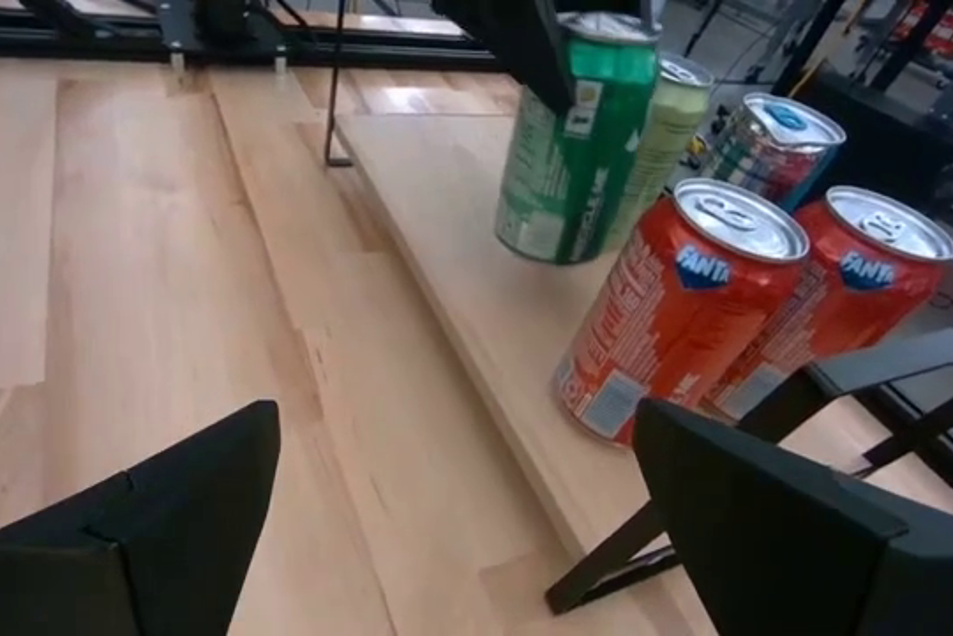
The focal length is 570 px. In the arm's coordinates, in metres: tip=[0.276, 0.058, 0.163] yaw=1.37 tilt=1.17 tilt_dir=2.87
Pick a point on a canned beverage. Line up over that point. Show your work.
Canned beverage: pixel (883, 248)
Where the gripper would land: below the image
Error right in the image ≈ 0.196 m
Error up in the image ≈ 0.131 m
Image right, in the arm's axes = (cos(yaw), sin(yaw)) = (cos(1.37), sin(1.37)) = (0.199, 0.980)
Image up, in the arm's axes = (-sin(yaw), cos(yaw)) = (-0.980, 0.199)
Move = error right × image right + error up × image up = 0.196 × (0.199, 0.980) + 0.131 × (-0.980, 0.199) = (-0.089, 0.218) m
Goal = tip + move = (0.276, 0.058) + (-0.089, 0.218) = (0.187, 0.276) m
Length of the move = √((-0.089)² + 0.218²) = 0.235 m
Lined up already (within 0.02 m)? 0.235 ≥ 0.02, so no
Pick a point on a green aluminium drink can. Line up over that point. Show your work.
Green aluminium drink can: pixel (569, 161)
Where the gripper would land: below the image
Error right in the image ≈ 0.073 m
Error up in the image ≈ 0.190 m
Image right, in the arm's axes = (cos(yaw), sin(yaw)) = (cos(1.37), sin(1.37)) = (0.199, 0.980)
Image up, in the arm's axes = (-sin(yaw), cos(yaw)) = (-0.980, 0.199)
Move = error right × image right + error up × image up = 0.073 × (0.199, 0.980) + 0.190 × (-0.980, 0.199) = (-0.172, 0.109) m
Goal = tip + move = (0.276, 0.058) + (-0.172, 0.109) = (0.104, 0.167) m
Length of the move = √((-0.172)² + 0.109²) = 0.204 m
Lined up already (within 0.02 m)? 0.204 ≥ 0.02, so no
